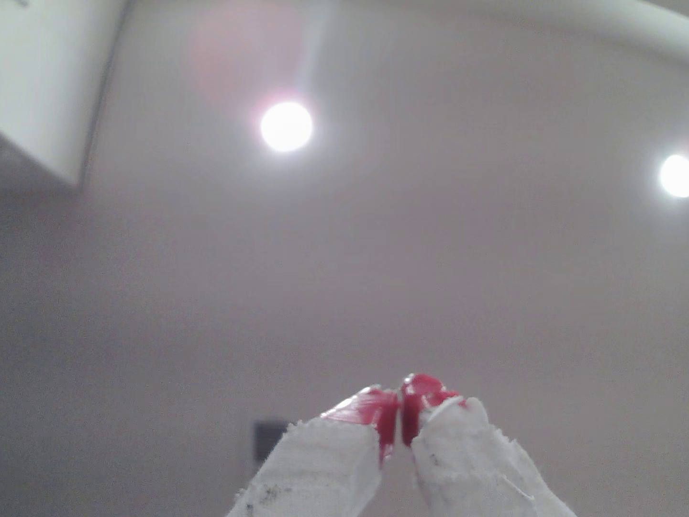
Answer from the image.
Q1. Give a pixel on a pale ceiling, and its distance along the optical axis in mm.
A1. (466, 273), 905mm

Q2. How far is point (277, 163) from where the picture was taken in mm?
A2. 925

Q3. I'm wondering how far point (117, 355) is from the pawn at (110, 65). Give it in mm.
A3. pawn not found

